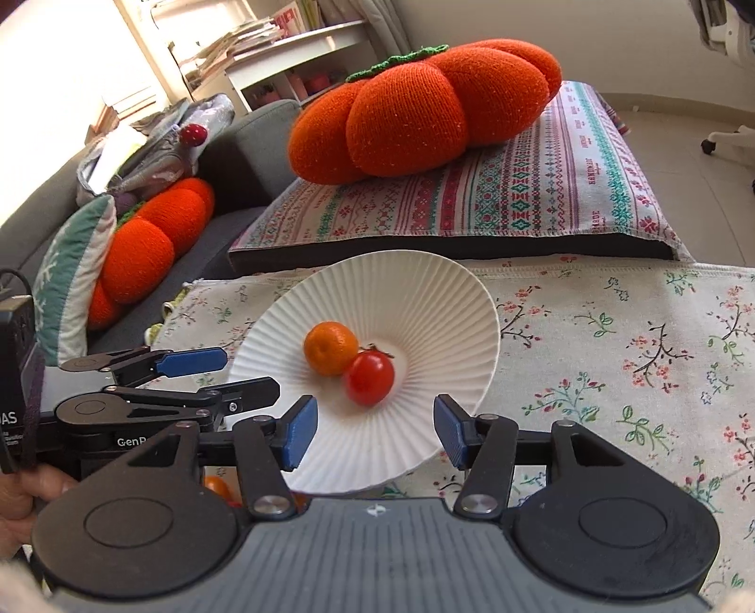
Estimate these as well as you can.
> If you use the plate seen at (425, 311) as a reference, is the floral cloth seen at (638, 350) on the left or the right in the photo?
Right.
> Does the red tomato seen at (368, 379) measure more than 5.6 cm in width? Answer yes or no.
No.
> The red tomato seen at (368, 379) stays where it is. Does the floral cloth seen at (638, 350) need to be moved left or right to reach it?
Left.
